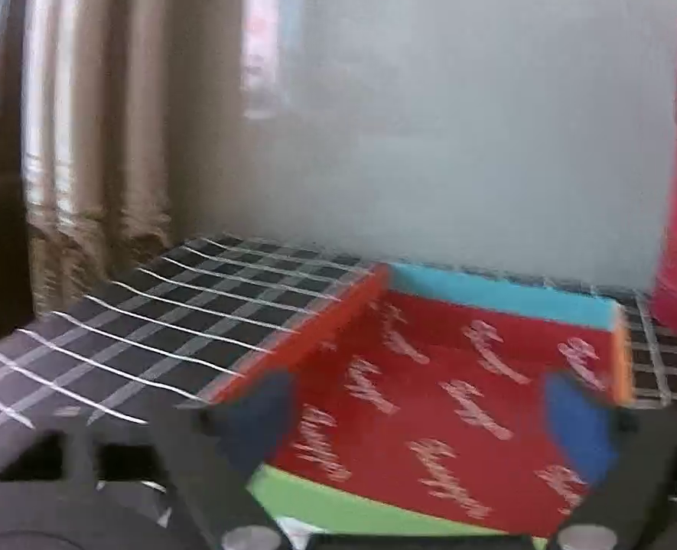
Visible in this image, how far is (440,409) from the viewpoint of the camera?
1.075 ft

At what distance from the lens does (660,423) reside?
0.277 ft

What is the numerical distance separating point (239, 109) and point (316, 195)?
14.6 centimetres

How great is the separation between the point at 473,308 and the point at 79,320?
12.08 inches

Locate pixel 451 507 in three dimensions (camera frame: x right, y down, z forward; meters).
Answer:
(0.050, 0.109, 0.247)

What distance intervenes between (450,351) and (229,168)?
0.411 metres

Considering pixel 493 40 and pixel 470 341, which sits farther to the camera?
pixel 493 40

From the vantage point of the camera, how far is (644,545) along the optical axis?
0.057 m

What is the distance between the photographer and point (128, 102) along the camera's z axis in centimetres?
61.0

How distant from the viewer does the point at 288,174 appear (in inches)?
26.27

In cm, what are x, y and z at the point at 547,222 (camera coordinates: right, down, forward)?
(21.7, -5.5, 56.8)

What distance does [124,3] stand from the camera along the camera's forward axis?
0.575 m

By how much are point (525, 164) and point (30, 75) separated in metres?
0.577

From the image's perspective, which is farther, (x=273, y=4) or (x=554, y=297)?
(x=273, y=4)

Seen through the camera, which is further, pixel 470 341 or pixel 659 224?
pixel 659 224

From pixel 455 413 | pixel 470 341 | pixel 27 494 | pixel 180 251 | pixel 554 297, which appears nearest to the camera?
pixel 27 494

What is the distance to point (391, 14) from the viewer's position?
1.881 ft

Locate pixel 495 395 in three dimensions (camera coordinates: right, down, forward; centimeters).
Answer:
(9.6, 7.6, 34.1)

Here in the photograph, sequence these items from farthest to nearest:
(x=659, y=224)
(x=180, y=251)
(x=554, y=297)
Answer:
(x=180, y=251) > (x=659, y=224) > (x=554, y=297)

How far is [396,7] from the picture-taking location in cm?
56.9

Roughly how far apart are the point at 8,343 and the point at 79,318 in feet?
0.223

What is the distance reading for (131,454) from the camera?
8.8cm

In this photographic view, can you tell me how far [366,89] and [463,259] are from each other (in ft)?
0.713
